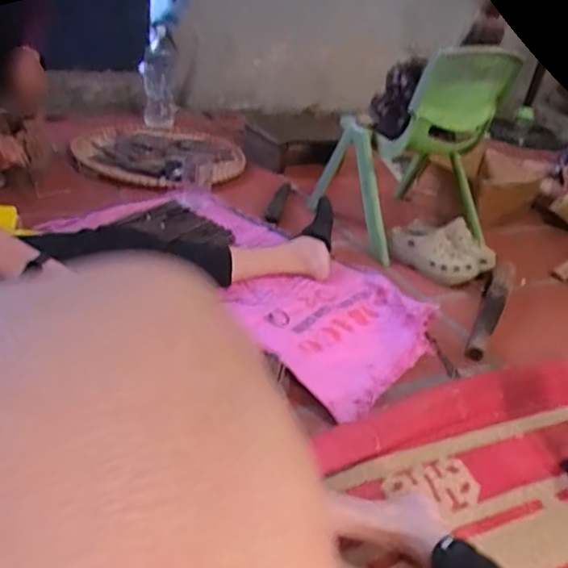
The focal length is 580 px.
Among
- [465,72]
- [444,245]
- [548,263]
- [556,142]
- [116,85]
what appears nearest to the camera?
[465,72]

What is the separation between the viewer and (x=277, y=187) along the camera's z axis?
1590 millimetres

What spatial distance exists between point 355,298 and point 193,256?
0.375 m

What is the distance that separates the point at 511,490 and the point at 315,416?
0.998ft

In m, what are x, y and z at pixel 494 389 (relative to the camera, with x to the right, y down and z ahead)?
(0.357, 0.179, 0.978)

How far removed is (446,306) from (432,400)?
0.385m

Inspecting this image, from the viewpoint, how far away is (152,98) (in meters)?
1.900

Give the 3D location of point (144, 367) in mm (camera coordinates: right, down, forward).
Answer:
(-39, 23, 160)

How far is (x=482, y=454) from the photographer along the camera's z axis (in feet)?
2.840

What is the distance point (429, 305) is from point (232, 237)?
1.598 ft

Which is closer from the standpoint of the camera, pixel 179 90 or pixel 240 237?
pixel 240 237

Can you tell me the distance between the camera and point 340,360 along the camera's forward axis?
3.341ft

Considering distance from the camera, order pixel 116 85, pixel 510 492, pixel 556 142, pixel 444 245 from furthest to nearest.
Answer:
pixel 556 142, pixel 116 85, pixel 444 245, pixel 510 492

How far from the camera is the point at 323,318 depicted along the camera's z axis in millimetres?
1098

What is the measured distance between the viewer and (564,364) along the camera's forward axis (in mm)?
1091

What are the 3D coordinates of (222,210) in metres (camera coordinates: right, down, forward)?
(-0.148, -0.177, 1.380)

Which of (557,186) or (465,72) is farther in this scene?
(557,186)

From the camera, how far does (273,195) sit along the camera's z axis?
156.1 centimetres

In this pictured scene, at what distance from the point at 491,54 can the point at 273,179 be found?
0.651 meters

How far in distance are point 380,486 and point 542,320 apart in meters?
0.593

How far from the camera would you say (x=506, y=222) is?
63.80 inches

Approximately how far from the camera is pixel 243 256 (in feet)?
3.851
